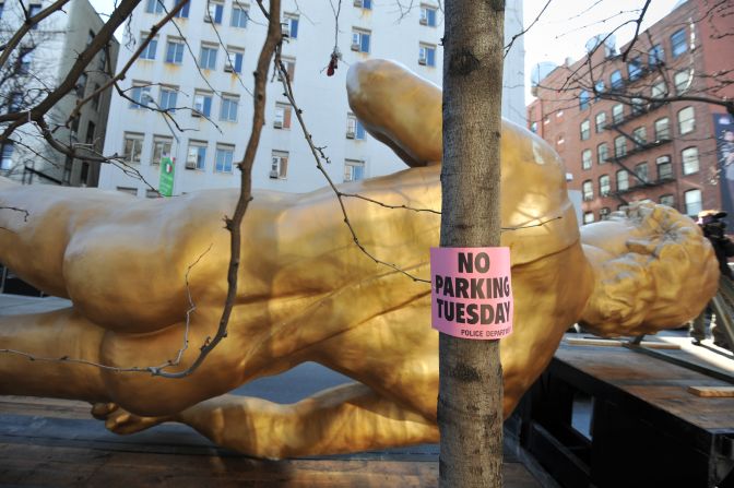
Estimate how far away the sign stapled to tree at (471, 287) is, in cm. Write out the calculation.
Endpoints: (472, 247), (472, 339)
Real size: about 22.1 cm
Apparent size = 339 - 247 = 92 px
Focal length: about 420 px
Depth = focal length * real size / apparent size = 420 * 22.1 / 92 = 100.9 cm
